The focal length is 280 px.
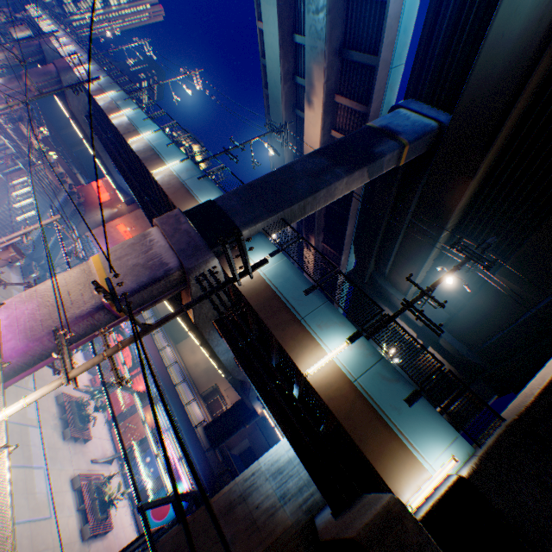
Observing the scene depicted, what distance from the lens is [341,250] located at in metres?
33.1

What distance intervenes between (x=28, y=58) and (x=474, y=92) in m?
50.8

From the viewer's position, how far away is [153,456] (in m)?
26.1

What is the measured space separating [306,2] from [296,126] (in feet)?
33.9

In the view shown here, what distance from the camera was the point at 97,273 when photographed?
11.6 m

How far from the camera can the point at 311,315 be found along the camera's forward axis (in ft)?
34.4

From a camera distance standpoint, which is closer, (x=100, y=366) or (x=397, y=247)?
(x=100, y=366)

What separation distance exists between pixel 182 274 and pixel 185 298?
2.25m

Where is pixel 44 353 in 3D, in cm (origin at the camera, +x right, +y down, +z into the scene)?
(-878, 293, 1047)

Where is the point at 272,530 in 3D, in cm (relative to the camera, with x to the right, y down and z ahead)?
(-19, 1256, 1360)

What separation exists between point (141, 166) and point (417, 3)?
20.3 m

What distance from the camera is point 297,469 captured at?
1496cm

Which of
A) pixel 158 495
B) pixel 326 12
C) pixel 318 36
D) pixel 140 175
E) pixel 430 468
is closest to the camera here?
pixel 430 468

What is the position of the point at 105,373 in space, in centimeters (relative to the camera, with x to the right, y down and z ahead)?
(-1879, 1080, 3044)

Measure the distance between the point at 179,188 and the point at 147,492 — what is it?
26.5m

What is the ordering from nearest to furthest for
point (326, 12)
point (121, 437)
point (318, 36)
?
point (121, 437), point (326, 12), point (318, 36)

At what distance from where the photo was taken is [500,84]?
505 inches

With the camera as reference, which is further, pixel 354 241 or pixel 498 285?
pixel 354 241

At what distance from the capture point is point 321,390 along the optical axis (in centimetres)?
891

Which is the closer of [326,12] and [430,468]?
[430,468]

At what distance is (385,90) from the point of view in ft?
62.8

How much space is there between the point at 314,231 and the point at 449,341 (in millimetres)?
17351

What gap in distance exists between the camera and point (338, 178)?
14.3 meters
